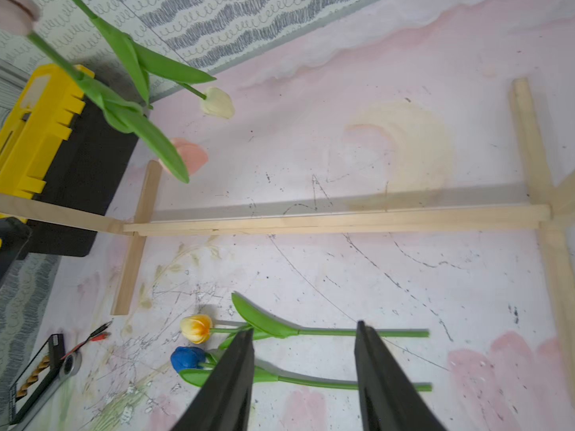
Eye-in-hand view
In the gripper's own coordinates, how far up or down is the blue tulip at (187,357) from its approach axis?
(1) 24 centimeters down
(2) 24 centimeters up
(1)
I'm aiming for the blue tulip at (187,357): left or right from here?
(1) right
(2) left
(2)
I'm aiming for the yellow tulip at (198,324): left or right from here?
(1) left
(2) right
(1)
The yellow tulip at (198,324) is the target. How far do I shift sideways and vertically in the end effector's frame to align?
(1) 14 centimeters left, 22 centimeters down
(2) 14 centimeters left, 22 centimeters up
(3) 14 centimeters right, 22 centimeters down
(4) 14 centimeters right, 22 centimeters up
(1)
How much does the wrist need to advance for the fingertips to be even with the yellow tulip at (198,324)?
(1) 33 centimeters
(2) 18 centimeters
(2)
